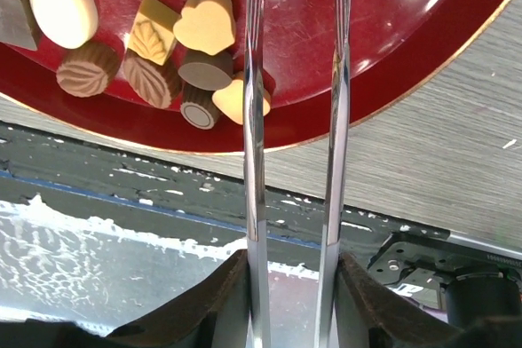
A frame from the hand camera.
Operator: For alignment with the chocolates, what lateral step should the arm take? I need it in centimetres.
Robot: left by 7.2 cm
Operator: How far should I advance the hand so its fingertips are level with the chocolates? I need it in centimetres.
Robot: 9.5 cm
